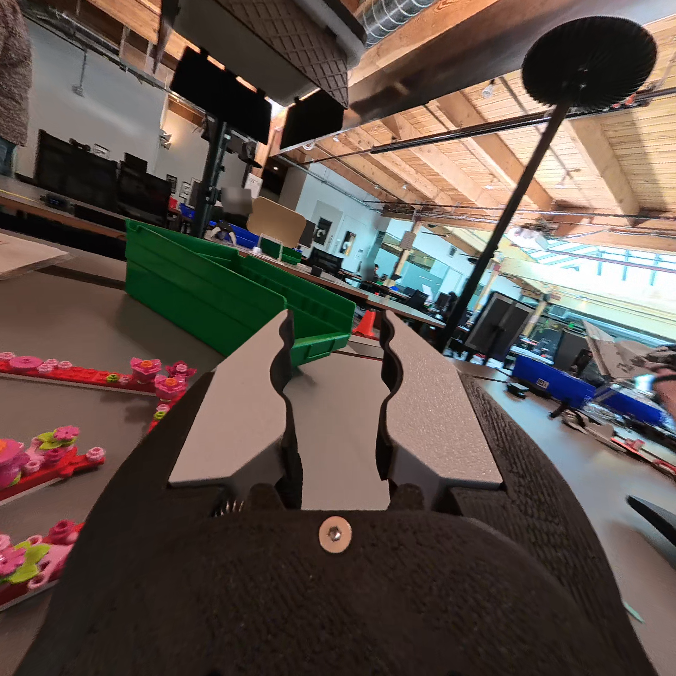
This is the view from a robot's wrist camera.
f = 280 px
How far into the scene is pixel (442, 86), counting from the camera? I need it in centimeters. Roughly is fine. 215 centimeters
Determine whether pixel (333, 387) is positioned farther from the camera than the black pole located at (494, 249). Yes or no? no
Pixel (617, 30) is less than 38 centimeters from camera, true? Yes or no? no
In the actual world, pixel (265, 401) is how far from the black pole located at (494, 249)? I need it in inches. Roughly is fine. 54 inches
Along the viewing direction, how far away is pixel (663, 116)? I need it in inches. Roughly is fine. 112 inches
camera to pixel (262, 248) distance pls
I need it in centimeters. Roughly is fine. 208 centimeters
